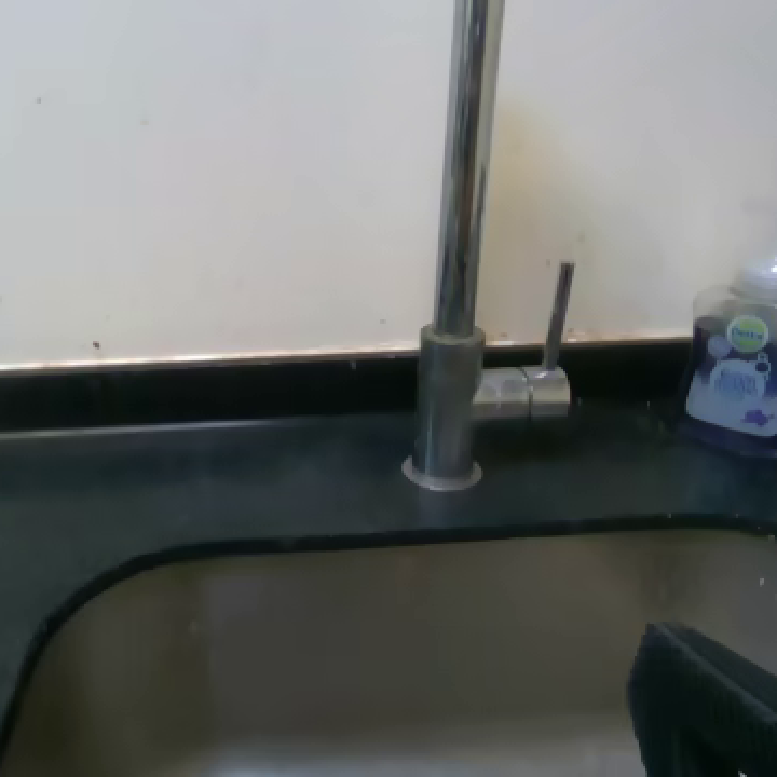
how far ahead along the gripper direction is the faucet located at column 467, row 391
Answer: About 11.2 in.
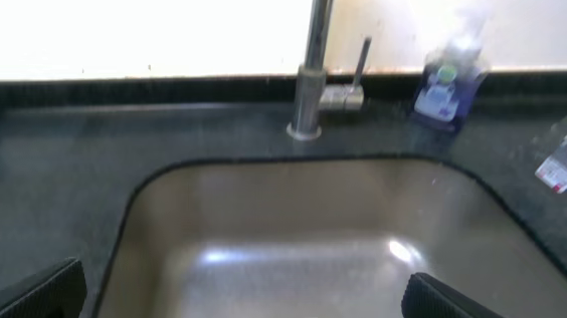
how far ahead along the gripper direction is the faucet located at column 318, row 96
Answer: About 13.5 in.
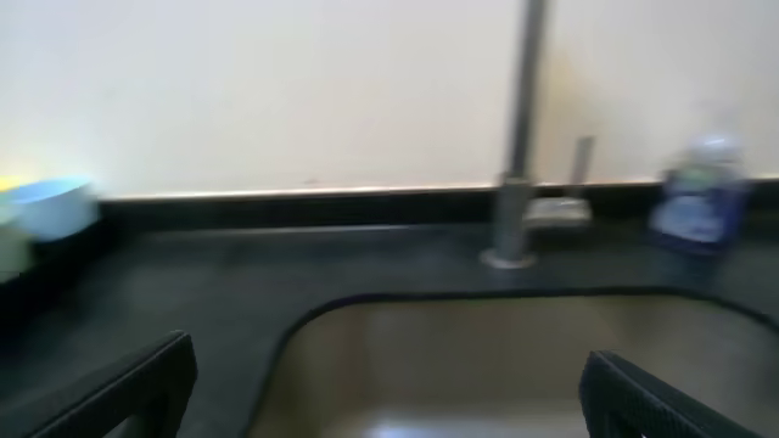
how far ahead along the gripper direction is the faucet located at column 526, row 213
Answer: About 11.1 in.
